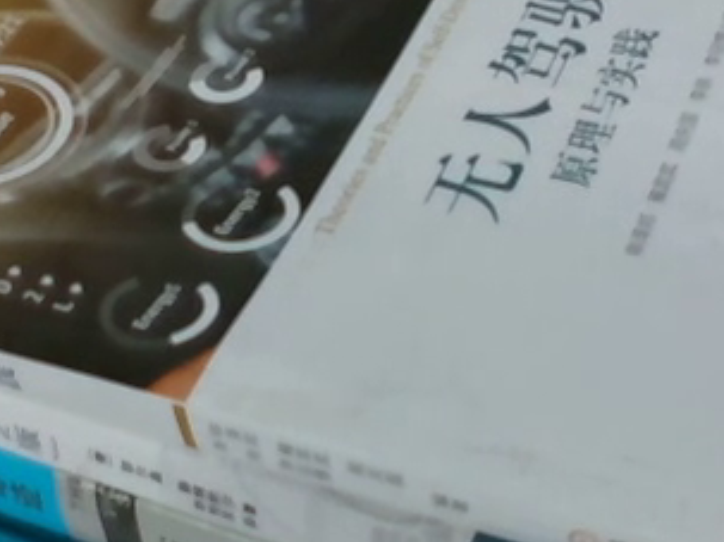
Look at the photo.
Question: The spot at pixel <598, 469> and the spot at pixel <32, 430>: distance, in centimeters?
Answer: About 10.0 centimeters apart.

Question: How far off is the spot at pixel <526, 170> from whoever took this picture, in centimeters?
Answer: Around 27.2 centimeters.

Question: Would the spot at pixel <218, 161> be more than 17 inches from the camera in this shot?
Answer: no

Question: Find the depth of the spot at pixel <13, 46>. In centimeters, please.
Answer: The spot at pixel <13, 46> sits about 31.2 centimeters away.

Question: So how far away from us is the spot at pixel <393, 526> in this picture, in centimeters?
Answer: Approximately 23.2 centimeters.

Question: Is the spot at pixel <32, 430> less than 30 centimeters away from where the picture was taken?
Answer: yes

